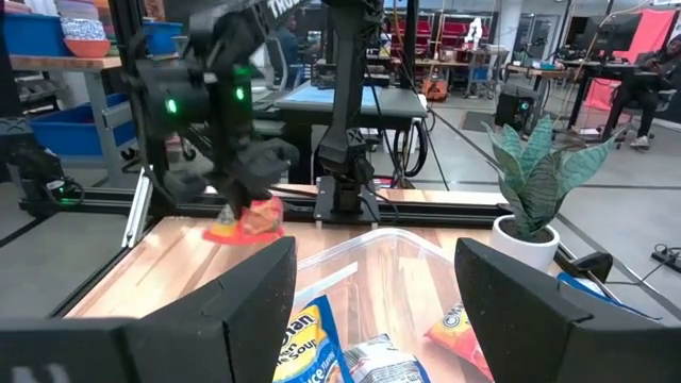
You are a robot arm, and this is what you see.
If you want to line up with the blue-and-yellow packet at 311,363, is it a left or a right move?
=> Left
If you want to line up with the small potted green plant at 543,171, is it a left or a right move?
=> Right
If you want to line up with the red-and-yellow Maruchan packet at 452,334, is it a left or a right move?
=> Right
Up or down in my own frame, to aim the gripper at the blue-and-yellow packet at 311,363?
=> Down
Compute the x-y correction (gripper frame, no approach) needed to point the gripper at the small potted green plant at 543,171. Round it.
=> Right by 26 centimeters; down by 8 centimeters
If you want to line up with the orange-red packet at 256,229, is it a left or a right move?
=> Left
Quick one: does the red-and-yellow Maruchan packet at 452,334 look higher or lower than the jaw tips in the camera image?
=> Lower
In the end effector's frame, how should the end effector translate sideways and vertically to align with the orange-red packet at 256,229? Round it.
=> Left by 14 centimeters; down by 17 centimeters
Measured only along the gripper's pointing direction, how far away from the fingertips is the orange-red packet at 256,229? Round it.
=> 35 centimeters
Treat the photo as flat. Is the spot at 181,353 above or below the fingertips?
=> Below
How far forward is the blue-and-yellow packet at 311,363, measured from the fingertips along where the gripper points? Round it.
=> 10 centimeters
